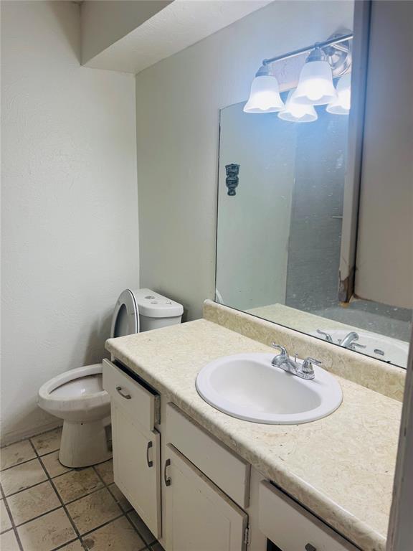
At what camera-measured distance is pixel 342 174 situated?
1.25m

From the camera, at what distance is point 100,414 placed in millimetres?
1937

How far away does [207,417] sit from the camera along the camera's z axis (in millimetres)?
1036

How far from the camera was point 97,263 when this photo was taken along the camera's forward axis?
92.0 inches

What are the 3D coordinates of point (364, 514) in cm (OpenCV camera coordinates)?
(29, 44, 72)

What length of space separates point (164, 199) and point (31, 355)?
1156 millimetres

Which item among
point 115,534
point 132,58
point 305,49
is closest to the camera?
point 305,49

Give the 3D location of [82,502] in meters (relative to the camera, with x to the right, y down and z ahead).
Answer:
(-0.57, 1.04, 1.78)

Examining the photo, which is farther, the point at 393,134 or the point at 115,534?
the point at 115,534

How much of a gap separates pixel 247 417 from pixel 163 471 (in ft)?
1.65

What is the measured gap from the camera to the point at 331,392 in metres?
1.15

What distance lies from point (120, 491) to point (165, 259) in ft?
3.89

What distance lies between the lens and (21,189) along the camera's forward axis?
2029 millimetres

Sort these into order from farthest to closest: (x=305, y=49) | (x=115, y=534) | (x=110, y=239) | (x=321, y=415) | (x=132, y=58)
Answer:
(x=110, y=239), (x=132, y=58), (x=115, y=534), (x=305, y=49), (x=321, y=415)

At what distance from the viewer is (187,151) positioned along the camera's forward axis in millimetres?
1930

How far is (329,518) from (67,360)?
1907 mm

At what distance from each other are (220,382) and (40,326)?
1.33 m

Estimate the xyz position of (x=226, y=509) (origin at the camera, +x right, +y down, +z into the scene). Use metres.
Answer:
(0.05, 0.61, 1.03)

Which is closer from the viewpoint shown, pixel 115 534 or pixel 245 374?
pixel 245 374

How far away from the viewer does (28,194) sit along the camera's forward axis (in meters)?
2.05

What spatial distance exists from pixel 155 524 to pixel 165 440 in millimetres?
385

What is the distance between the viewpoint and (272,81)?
1361mm

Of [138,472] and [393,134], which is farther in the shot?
[138,472]
